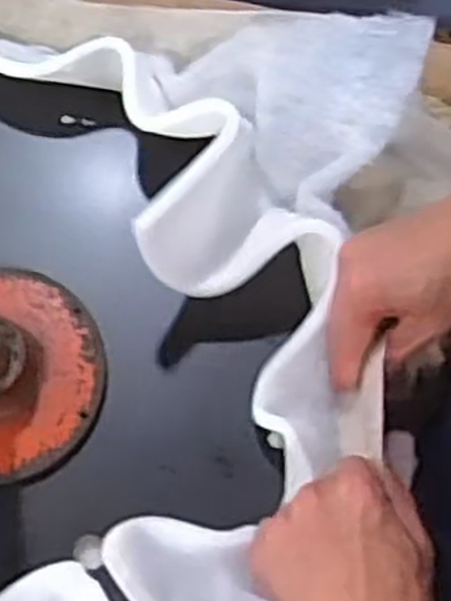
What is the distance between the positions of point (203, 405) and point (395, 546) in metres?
0.187

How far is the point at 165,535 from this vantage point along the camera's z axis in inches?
21.13

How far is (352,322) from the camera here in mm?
558

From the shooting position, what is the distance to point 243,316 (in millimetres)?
673

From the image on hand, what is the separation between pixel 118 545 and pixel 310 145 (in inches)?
11.21

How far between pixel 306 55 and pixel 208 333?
207mm

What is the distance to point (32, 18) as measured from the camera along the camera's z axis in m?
0.696

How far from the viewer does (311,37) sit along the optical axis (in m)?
0.629

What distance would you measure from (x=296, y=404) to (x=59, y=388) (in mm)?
157

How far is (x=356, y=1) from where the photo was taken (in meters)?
1.113

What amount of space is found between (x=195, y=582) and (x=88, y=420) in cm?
14.3

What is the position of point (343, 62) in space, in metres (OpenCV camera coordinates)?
(0.080, -0.162, 0.621)

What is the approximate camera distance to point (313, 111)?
0.626 m

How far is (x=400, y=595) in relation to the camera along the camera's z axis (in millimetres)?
473

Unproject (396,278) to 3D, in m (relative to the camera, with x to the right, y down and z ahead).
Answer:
(0.097, -0.013, 0.540)

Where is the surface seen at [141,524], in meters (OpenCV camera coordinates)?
(-0.048, 0.125, 0.538)

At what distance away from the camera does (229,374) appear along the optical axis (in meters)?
0.644

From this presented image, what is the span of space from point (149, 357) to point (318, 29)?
25.4 centimetres
